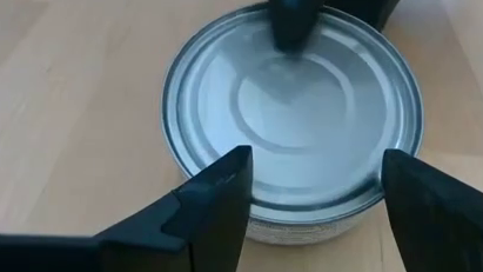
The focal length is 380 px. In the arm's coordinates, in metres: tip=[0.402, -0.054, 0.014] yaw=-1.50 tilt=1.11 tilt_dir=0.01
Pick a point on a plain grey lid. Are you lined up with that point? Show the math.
Plain grey lid: pixel (292, 108)
Where the gripper would land if it went straight down: (310, 171)
Offset right in the image ≈ -0.005 m
Offset up in the image ≈ 0.021 m
Image right, in the arm's axes = (cos(yaw), sin(yaw)) = (cos(-1.50), sin(-1.50)) = (0.071, -0.997)
Image up, in the arm's axes = (-sin(yaw), cos(yaw)) = (0.997, 0.071)
Move = offset right × image right + offset up × image up = -0.005 × (0.071, -0.997) + 0.021 × (0.997, 0.071) = (0.021, 0.006) m
Target = tip + move = (0.402, -0.054) + (0.021, 0.006) = (0.423, -0.048) m
Length of the move = √(0.021² + 0.006²) = 0.022 m
Lined up (within 0.02 m)? 0.022 ≥ 0.02, so no
